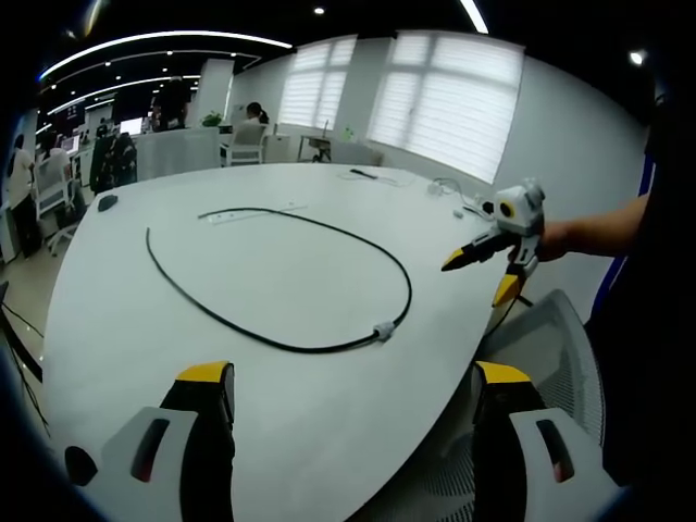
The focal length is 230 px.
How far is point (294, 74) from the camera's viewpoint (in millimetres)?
3442

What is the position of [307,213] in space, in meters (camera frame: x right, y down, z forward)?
(-0.128, -0.142, 0.638)

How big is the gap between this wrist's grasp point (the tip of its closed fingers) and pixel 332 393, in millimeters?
151

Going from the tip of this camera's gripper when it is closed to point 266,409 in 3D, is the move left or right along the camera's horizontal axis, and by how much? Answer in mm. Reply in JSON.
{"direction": "left", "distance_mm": 94}

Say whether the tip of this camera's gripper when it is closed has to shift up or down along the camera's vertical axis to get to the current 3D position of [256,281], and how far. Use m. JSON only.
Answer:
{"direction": "up", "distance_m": 0.029}

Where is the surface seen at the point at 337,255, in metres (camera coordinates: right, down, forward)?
(-0.030, -0.018, 0.487)

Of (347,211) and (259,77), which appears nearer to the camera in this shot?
(347,211)

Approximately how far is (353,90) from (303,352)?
365.9cm

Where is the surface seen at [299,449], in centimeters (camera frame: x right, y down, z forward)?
(-5.2, 18.4, 16.7)

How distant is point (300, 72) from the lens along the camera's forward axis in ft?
10.87

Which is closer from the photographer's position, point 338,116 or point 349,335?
point 349,335

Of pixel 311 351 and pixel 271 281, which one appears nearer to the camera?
pixel 311 351

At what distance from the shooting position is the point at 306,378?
241mm

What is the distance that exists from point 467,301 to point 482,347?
116 mm

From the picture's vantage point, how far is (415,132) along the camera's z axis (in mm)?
2373

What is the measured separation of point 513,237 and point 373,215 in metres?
0.49

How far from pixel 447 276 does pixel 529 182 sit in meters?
0.31

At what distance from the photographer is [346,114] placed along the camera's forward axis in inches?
116.63

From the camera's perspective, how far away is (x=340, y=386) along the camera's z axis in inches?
9.59

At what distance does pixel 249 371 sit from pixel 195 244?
0.31 metres

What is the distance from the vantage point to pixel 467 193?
2193 mm

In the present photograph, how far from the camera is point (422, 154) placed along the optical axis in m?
2.42

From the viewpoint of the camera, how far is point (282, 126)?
402.6 centimetres

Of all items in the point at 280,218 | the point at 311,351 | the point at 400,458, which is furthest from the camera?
the point at 280,218

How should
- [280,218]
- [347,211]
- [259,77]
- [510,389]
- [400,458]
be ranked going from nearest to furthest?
[510,389]
[400,458]
[280,218]
[347,211]
[259,77]

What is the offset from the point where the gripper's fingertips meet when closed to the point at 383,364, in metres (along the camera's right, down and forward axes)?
(0.038, 0.076, 0.167)

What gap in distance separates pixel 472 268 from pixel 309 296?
1.560 feet
